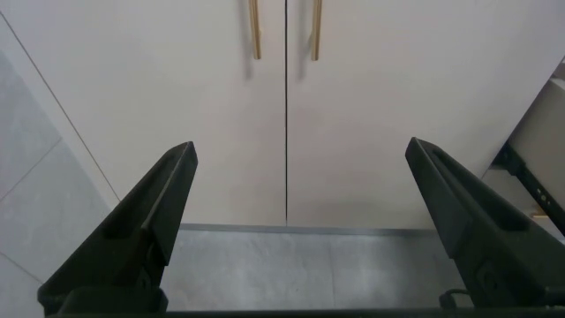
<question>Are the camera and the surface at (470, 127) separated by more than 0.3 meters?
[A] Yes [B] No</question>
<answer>[A]</answer>
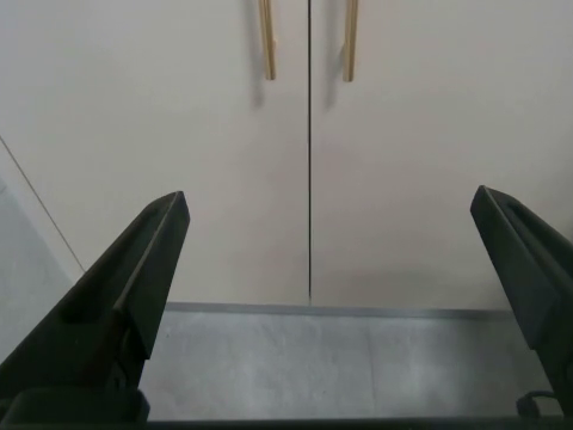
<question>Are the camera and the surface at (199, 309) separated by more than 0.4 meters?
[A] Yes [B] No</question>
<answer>[A]</answer>
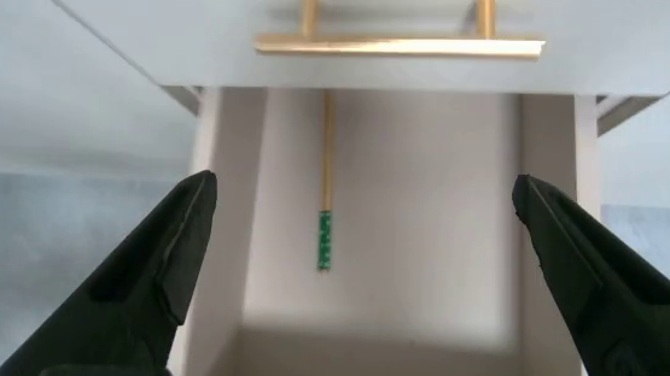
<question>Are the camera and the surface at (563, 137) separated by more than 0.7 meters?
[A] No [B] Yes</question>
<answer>[A]</answer>
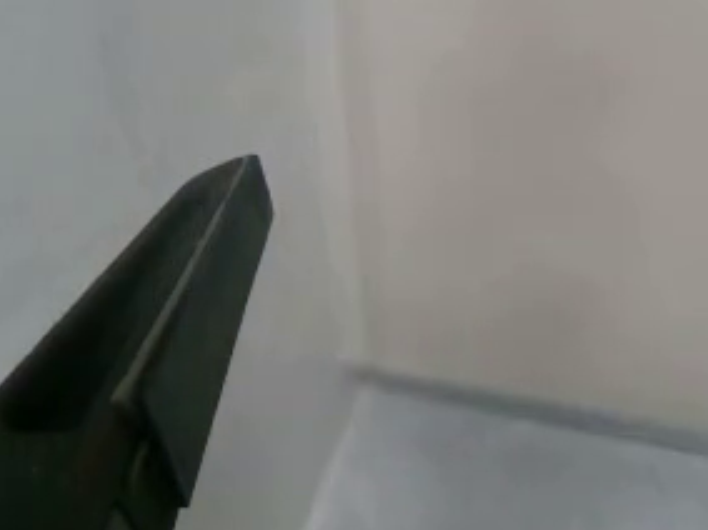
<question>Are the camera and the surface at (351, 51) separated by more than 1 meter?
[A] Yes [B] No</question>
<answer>[B]</answer>
